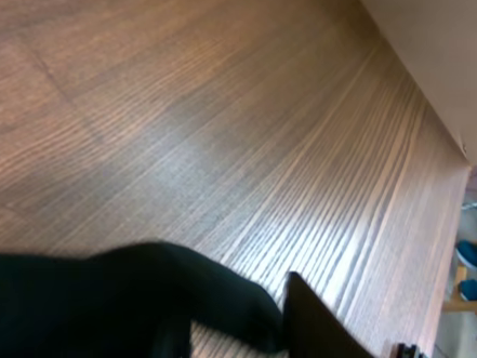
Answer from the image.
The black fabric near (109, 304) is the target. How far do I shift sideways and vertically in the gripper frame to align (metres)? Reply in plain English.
Go 0.079 m to the left and 0.096 m down.
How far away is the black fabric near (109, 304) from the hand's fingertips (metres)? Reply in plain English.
Roughly 0.148 m.
